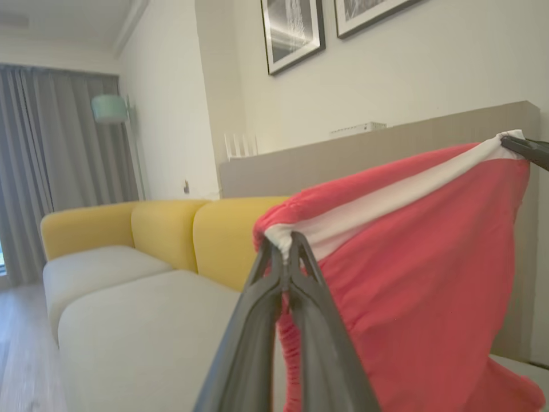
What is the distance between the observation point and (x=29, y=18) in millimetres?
2414

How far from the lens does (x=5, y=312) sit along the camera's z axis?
195.1 cm

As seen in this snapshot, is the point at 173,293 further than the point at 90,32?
No

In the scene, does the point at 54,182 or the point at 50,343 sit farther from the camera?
the point at 54,182

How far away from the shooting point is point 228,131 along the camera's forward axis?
1819mm

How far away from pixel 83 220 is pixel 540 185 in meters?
2.699

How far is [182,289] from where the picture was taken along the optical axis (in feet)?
3.581

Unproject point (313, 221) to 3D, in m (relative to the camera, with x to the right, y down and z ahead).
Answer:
(0.017, 0.007, 0.124)

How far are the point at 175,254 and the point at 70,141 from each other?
7.172ft

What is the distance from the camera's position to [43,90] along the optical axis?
2765 mm

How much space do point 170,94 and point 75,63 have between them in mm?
1534

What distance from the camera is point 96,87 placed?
3.069 metres

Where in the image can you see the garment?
[420,269]

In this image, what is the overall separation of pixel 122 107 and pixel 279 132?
1.861m

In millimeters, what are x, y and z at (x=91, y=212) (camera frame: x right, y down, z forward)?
(-1469, 49, 2266)

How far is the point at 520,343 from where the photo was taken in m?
0.716

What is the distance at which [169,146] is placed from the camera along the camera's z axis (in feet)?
7.607

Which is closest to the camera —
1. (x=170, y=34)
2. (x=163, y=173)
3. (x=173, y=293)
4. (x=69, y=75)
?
(x=173, y=293)
